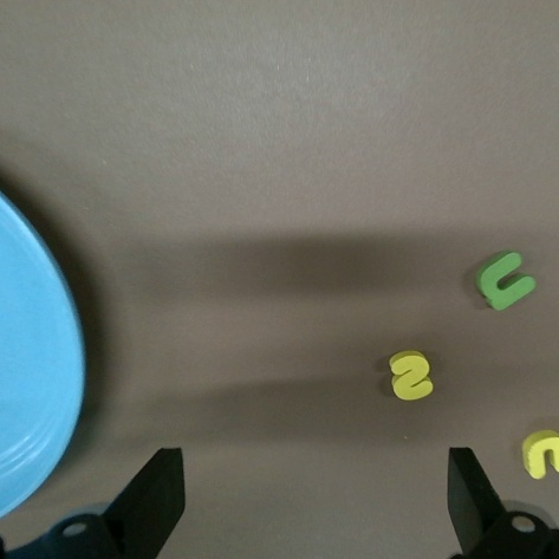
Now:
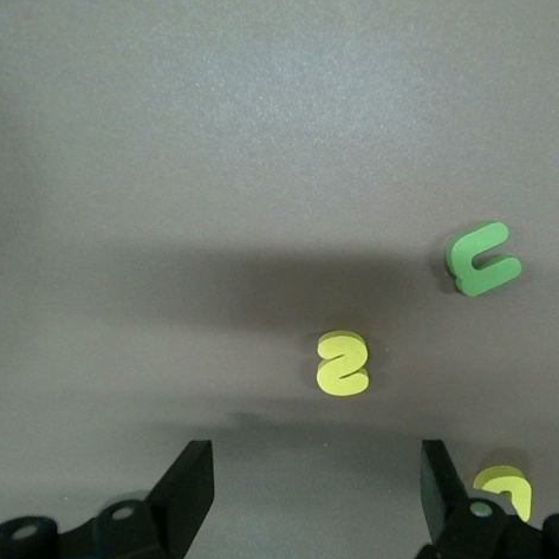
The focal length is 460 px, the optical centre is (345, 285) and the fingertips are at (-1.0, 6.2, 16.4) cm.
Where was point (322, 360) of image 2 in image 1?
[396, 376]
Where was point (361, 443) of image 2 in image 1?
[433, 433]
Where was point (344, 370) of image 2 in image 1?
[413, 380]
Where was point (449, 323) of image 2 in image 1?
[486, 331]
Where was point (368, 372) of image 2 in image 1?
[431, 379]
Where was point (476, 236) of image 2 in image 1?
[498, 265]
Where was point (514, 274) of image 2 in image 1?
[530, 289]
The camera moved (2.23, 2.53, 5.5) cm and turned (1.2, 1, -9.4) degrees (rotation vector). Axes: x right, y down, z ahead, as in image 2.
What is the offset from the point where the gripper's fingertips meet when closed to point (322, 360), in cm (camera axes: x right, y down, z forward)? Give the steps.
Same point in image 1: (396, 376)
Lens distortion: small
Corrected for the turn = (396, 376) rotated by (-1.2, -1, 9.4) degrees = (372, 392)
Disparity in x = 372 − 322 = 50 px
Pixels from centre = 372 − 345 = 27 px
Depth = (focal length × move right − pixels from centre × move ahead) ÷ disparity = (460 × 2.23 − 27 × 5.5) ÷ 50 = (1025.8 − 148.5) ÷ 50 = 877.3 ÷ 50 = 17.5 cm
Right of the camera = (x − centre x) × depth ÷ focal length = (322 − 345) × 17.5 ÷ 460 = -0.9 cm
Down from the camera = (y − centre y) × depth ÷ focal length = (360 − 285) × 17.5 ÷ 460 = 2.9 cm
Offset = (right, down, depth) − fingertips = (-0.9, 2.9, 17.5) − (-1.0, 6.2, 16.4) = (0.1, -3.3, 1.1) cm
Is that point where the fingertips would close? no
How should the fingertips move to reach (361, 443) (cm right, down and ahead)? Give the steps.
Same point in image 1: (433, 433)
Lens distortion: small
Corrected for the turn = (433, 433) rotated by (-1.2, -1, 9.4) degrees = (399, 455)
Disparity in x = 399 − 361 = 38 px
Pixels from centre = 399 − 345 = 54 px
Depth = (focal length × move right − pixels from centre × move ahead) ÷ disparity = (460 × 2.23 − 54 × 5.5) ÷ 38 = (1025.8 − 297) ÷ 38 = 728.8 ÷ 38 = 19.2 cm
Right of the camera = (x − centre x) × depth ÷ focal length = (361 − 345) × 19.2 ÷ 460 = 0.7 cm
Down from the camera = (y − centre y) × depth ÷ focal length = (443 − 285) × 19.2 ÷ 460 = 6.6 cm
Offset = (right, down, depth) − fingertips = (0.7, 6.6, 19.2) − (-1.0, 6.2, 16.4) = (1.7, 0.4, 2.8) cm
Is that point where the fingertips would close? no
